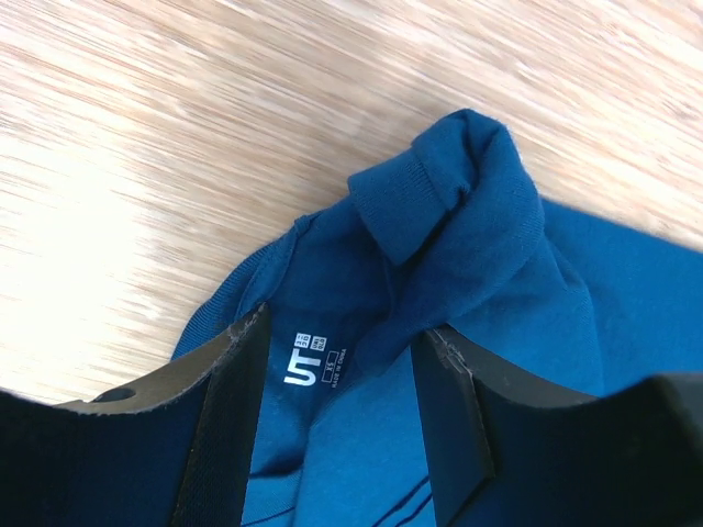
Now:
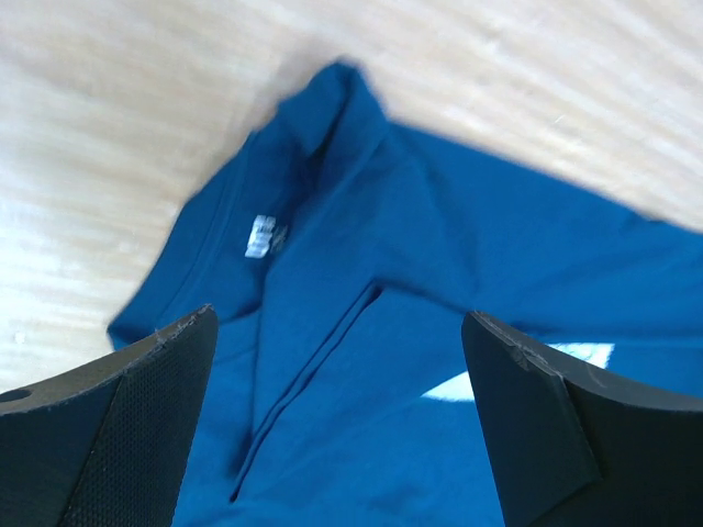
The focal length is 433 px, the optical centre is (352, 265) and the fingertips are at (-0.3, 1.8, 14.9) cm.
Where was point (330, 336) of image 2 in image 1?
[400, 506]
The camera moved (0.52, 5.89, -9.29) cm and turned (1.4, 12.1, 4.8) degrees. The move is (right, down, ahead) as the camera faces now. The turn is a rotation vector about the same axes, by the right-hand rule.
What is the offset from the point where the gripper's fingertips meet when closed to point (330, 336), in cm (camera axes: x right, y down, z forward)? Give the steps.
In image 1: (400, 506)
Lens distortion: small
Corrected for the turn = (400, 506) rotated by (-1.4, -12.1, -4.8) degrees = (329, 517)
Shift in y = 517 − 336 = 181 px
Pixels from centre = 517 − 265 = 252 px
Depth = (focal length × move down − pixels from centre × move ahead) ÷ shift = (433 × 5.89 − 252 × (-9.29)) ÷ 181 = (2550.37 − (-2341.08)) ÷ 181 = 4891.45 ÷ 181 = 27.0 cm
Right of the camera = (x − centre x) × depth ÷ focal length = (330 − 352) × 27.0 ÷ 433 = -1.4 cm
Down from the camera = (y − centre y) × depth ÷ focal length = (336 − 265) × 27.0 ÷ 433 = 4.4 cm
From the fingertips = (right, down, depth) − fingertips = (-1.4, 4.4, 27.0) − (-0.3, 1.8, 14.9) = (-1.1, 2.6, 12.1) cm
If I closed now, would that point be between the fingertips? no
